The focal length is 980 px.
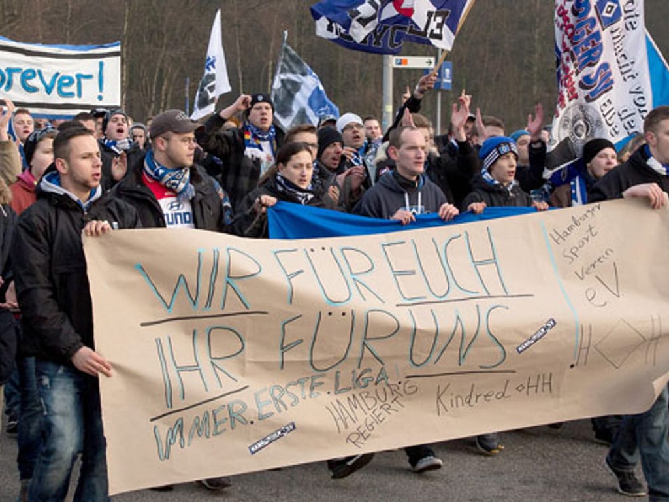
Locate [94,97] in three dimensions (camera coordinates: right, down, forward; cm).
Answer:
(-274, -176, 1112)

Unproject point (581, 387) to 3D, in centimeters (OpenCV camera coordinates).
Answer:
(125, 69, 499)

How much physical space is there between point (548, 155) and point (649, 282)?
9.59 feet

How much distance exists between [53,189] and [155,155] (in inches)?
39.7

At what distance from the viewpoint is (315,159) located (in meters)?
7.33

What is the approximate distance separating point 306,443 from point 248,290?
76cm

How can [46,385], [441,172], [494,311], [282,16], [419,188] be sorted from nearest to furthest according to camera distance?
[46,385] → [494,311] → [419,188] → [441,172] → [282,16]

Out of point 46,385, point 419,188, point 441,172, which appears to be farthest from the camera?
point 441,172

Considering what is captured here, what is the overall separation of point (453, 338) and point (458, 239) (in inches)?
22.6

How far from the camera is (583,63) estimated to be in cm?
828

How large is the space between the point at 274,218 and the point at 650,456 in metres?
2.40

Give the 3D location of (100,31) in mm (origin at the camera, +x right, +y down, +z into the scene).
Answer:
(-6520, -6102, 27125)

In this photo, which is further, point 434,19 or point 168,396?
point 434,19

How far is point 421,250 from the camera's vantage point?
5054mm

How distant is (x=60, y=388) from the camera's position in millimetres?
4092

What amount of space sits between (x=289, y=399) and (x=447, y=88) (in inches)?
616

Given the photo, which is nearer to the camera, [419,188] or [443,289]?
[443,289]

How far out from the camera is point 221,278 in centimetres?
450

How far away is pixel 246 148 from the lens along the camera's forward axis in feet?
26.4

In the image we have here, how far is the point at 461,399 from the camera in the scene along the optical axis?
15.9 feet

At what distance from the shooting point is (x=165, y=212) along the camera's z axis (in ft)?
16.6

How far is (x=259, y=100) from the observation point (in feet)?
26.3
